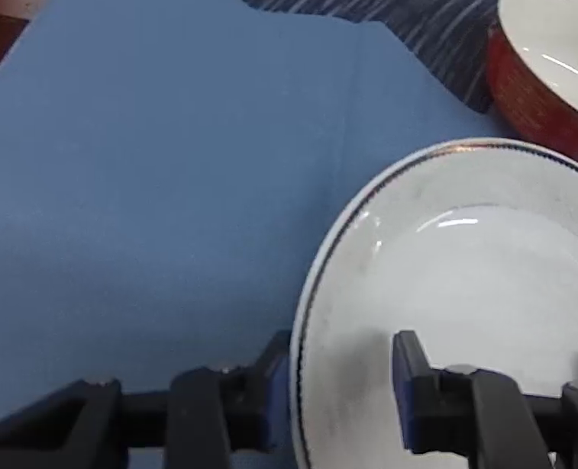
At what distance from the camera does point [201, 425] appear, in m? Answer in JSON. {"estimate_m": 0.084}
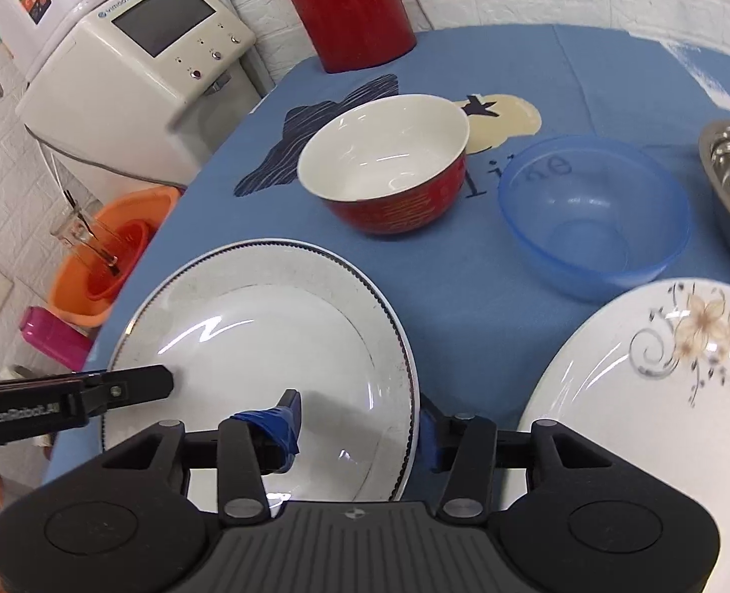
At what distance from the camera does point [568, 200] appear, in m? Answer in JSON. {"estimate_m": 0.197}
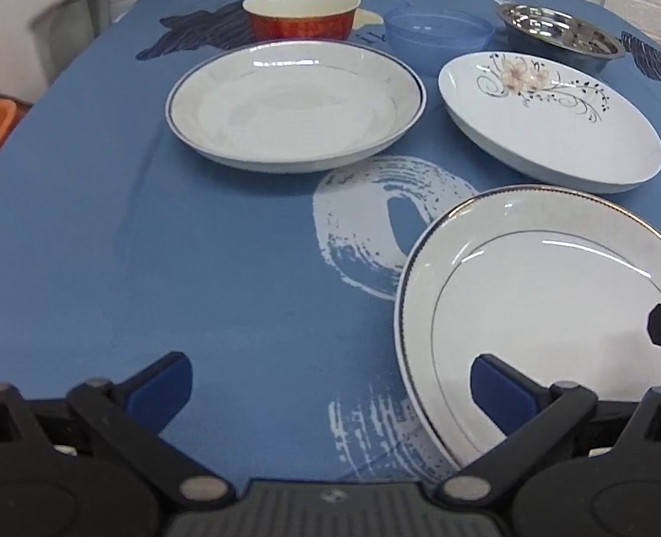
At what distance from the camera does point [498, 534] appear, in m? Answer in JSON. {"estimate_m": 0.050}
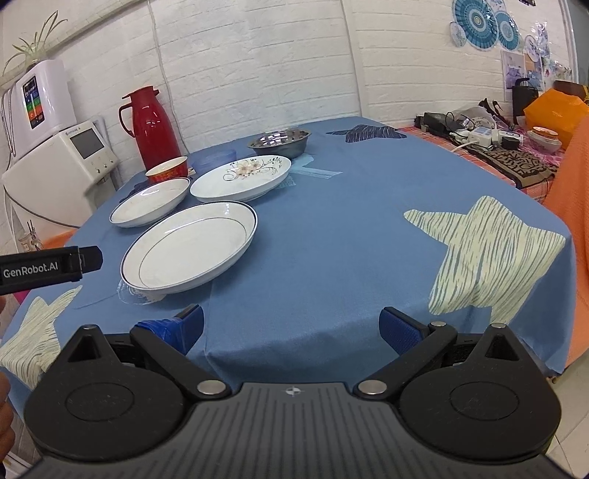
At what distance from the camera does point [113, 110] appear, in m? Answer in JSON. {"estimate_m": 0.781}
